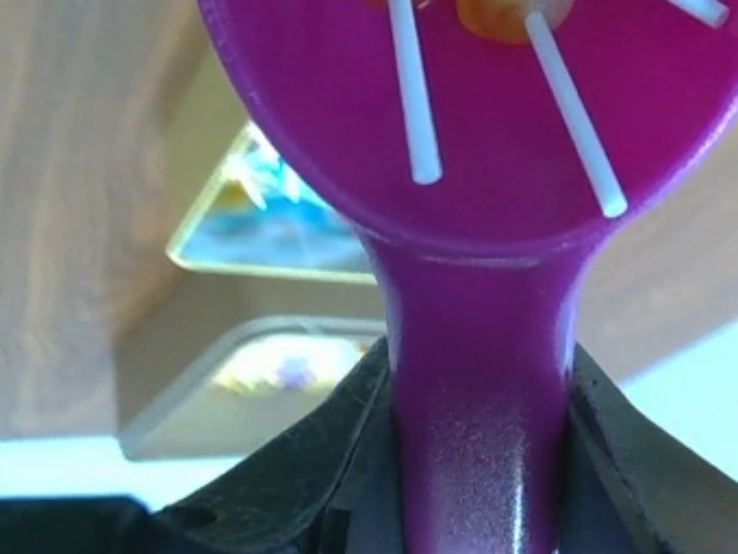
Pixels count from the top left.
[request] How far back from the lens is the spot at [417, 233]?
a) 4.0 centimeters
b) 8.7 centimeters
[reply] b
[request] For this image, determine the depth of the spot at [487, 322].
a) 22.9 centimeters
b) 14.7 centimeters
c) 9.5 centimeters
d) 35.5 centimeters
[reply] c
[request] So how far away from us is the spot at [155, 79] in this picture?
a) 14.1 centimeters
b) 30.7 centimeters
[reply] b
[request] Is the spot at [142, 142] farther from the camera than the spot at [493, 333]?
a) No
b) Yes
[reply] b
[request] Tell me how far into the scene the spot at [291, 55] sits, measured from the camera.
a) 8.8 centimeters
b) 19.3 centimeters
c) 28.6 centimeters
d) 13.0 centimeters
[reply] a
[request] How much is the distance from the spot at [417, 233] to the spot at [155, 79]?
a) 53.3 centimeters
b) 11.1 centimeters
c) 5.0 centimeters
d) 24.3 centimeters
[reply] d
